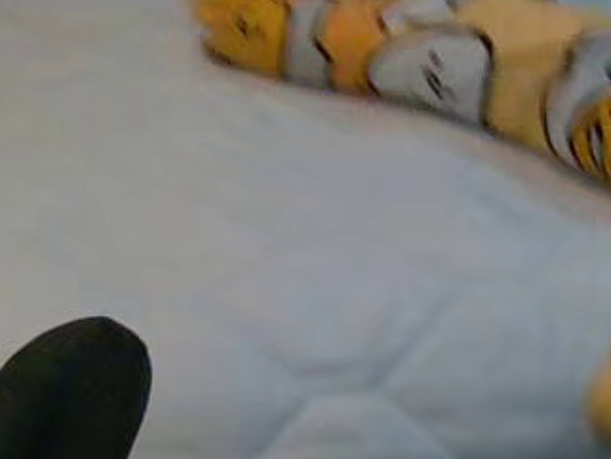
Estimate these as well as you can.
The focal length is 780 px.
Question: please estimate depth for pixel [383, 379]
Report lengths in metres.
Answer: about 0.408 m

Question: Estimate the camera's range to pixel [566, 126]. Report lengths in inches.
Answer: about 20.1 in

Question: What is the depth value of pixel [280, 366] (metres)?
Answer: about 0.412 m

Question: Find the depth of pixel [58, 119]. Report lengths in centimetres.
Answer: about 66.6 cm

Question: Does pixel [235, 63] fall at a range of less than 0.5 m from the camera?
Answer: no

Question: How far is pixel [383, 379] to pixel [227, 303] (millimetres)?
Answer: about 101 mm

